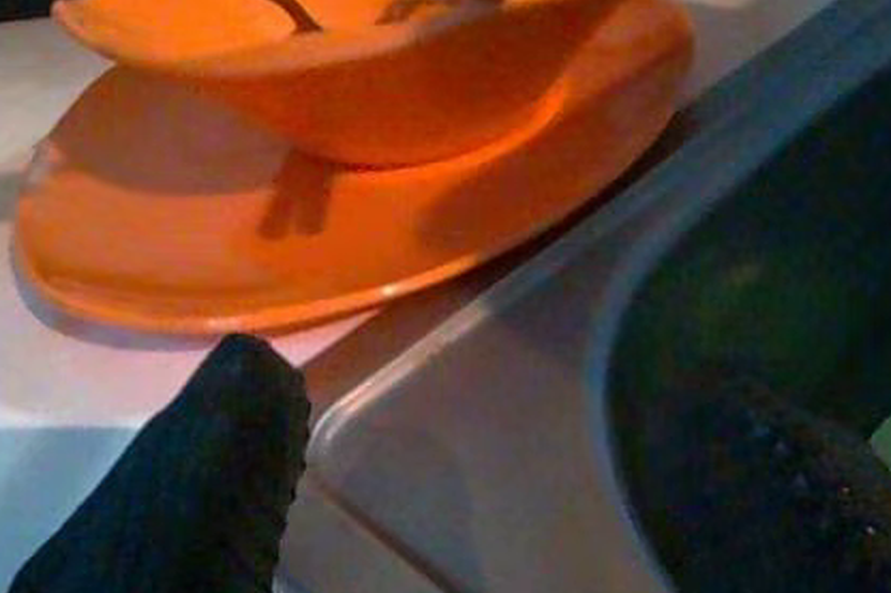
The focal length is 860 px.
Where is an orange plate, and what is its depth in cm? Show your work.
Position in the image: (172, 217)
Endpoints: (15, 224), (657, 131)
Size in the image = √((657 − 15)² + (224 − 131)²) = 649 px
Actual size ≈ 20.0 cm
Distance = focal length × actual size ÷ size in the image = 860 × 20.0 ÷ 649 = 26.5 cm
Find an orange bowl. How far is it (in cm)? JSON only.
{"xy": [433, 86], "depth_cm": 21.4}
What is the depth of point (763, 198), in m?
0.259
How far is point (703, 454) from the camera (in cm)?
9.1
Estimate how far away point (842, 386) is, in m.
0.337
